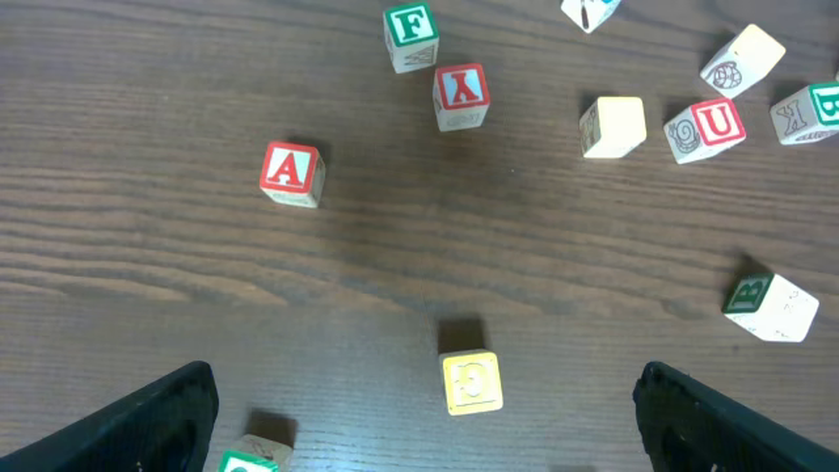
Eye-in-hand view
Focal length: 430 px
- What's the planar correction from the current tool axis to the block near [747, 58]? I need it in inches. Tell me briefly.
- You'd move 8.6 inches to the right and 2.2 inches up.
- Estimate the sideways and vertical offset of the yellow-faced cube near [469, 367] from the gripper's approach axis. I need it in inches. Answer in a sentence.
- Move the gripper 1.0 inches to the right and 3.7 inches down.
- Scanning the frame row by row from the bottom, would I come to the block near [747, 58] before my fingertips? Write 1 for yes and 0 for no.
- 0.
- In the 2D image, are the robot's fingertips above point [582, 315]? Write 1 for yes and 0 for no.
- 0.
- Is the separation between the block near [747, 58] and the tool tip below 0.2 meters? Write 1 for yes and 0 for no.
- 0
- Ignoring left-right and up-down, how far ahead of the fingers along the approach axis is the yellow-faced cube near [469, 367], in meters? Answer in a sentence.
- The yellow-faced cube near [469, 367] lies ahead of the gripper tips, along the gripper axis, by 0.107 meters.
